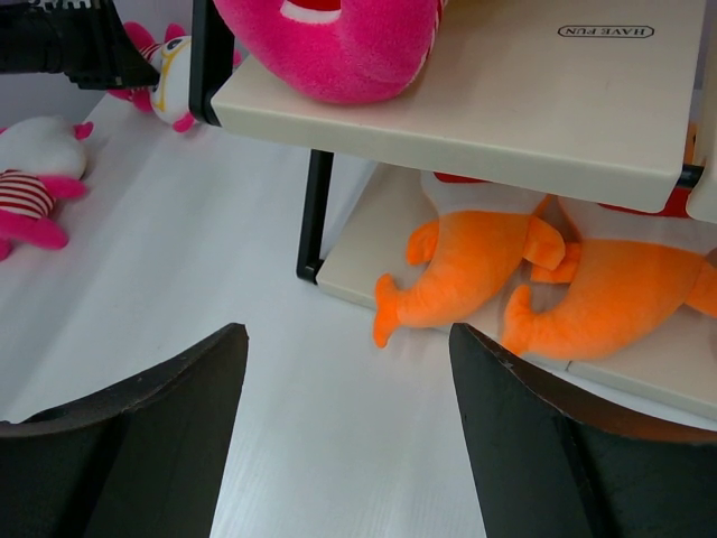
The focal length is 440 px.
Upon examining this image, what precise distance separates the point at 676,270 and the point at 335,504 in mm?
298

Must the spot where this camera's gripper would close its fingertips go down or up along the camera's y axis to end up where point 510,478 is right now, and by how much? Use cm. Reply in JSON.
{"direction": "down", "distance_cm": 2.4}

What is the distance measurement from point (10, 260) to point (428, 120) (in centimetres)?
59.8

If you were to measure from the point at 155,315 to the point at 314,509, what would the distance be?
0.260m

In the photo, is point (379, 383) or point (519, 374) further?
point (379, 383)

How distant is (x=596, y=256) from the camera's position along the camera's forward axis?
1.042ft

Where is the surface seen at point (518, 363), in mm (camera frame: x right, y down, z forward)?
(39, 22, 106)

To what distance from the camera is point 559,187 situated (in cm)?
18.3

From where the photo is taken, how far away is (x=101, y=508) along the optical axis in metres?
0.064

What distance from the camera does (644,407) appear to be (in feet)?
1.080

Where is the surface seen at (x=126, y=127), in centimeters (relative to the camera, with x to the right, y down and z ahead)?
(-34.7, -21.7, 65.0)

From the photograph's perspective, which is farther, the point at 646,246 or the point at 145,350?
the point at 145,350

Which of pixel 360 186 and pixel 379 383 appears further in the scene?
pixel 360 186

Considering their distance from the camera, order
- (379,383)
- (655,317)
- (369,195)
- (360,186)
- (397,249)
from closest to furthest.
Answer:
(655,317)
(379,383)
(397,249)
(369,195)
(360,186)

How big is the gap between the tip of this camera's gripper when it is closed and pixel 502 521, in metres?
0.072

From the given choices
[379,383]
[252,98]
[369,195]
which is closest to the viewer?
[252,98]

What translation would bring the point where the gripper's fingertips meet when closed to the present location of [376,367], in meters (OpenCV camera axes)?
(0.020, 0.063, 0.238)

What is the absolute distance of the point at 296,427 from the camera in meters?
0.375

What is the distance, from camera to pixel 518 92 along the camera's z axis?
20.0 centimetres

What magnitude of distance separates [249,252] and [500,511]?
417 mm

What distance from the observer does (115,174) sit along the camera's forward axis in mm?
598

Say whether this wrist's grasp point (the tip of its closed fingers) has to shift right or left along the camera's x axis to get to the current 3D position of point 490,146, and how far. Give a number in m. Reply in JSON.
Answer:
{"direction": "right", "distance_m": 0.060}

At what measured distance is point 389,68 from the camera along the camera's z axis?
17.7cm

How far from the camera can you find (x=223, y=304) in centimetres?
45.3

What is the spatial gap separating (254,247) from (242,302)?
0.067 meters

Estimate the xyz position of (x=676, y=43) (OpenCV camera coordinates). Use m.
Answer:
(0.142, -0.103, 0.195)

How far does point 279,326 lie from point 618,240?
0.297 m
